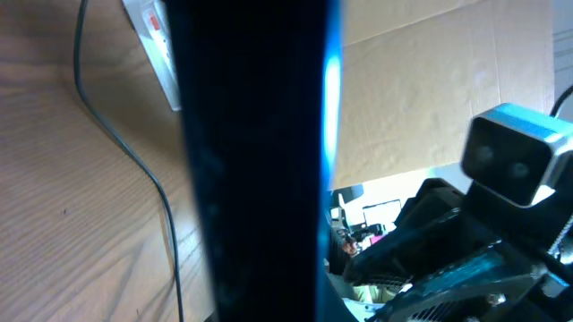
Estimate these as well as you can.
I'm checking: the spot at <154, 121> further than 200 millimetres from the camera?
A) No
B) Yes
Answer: B
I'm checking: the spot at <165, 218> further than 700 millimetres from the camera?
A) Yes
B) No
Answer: B
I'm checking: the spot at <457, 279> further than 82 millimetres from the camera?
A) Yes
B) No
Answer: A
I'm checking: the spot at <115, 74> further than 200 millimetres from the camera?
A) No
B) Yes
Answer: B
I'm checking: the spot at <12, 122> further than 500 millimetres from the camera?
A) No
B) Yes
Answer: A
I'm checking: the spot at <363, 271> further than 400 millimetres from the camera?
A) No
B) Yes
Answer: A
